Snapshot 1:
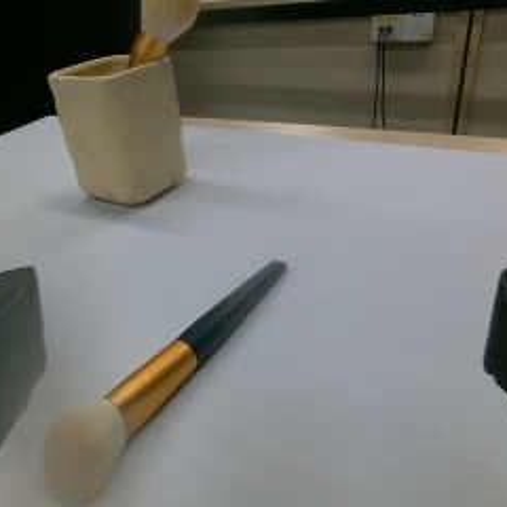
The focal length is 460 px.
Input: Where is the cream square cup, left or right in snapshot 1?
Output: Left
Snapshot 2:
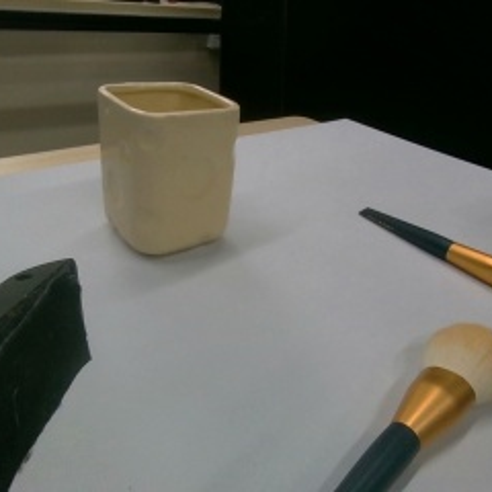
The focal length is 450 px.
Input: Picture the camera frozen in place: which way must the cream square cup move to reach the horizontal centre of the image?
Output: Right
